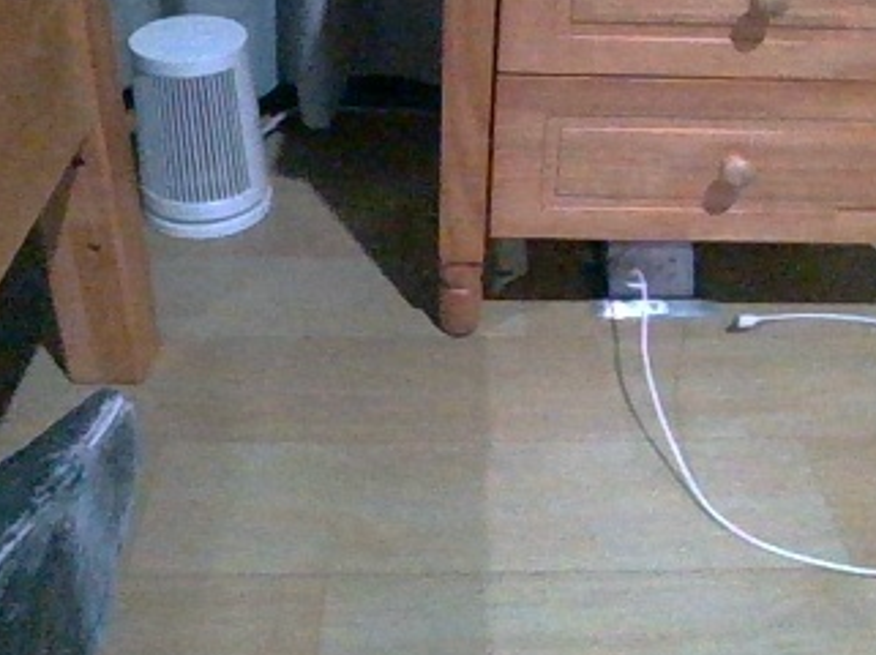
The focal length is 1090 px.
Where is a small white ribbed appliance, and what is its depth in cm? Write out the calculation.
Pixel: (203, 154)
Edges: (181, 18), (212, 235)
Apparent span = √((212 − 181)² + (235 − 18)²) = 219 px
Actual span ≈ 20.2 cm
Distance = focal length × actual span / apparent span = 1090 × 20.2 / 219 = 100.5 cm
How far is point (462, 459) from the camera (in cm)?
83.6
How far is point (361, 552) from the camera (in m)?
0.759
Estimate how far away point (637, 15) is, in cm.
78.7
